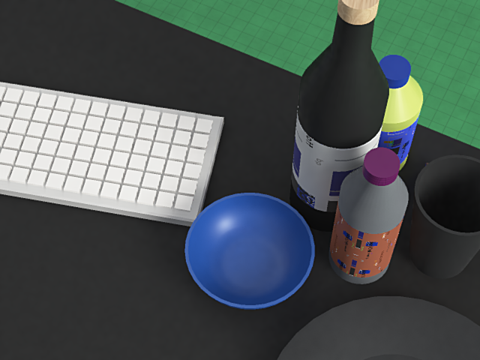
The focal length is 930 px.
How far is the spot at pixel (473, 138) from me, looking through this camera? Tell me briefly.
I'd estimate 182.4 cm.
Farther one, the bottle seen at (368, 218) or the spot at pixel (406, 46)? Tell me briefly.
The spot at pixel (406, 46) lies farther out.
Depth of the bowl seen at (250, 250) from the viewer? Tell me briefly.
Somewhere near 91.3 cm.
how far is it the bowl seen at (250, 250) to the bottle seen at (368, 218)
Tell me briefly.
Estimated: 15.9 cm.
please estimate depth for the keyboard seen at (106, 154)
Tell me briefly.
Maybe 95.7 cm.
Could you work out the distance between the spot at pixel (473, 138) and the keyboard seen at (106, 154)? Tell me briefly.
Roughly 105.3 cm in a straight line.
